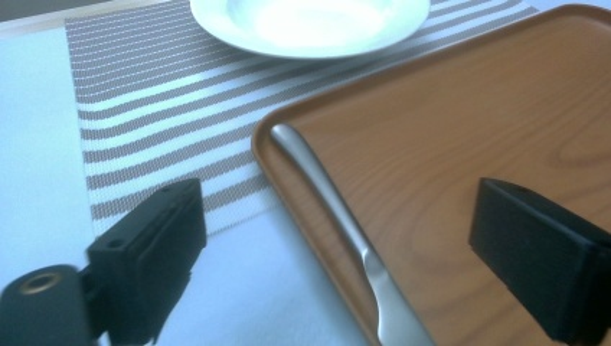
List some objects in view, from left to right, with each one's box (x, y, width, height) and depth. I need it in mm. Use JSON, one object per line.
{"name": "striped placemat", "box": [66, 0, 470, 234], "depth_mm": 239}
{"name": "white bowl", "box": [190, 0, 239, 59], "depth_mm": 295}
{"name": "brown wooden tray", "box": [252, 6, 359, 340], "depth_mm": 209}
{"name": "silver butter knife", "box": [271, 124, 163, 222], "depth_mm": 143}

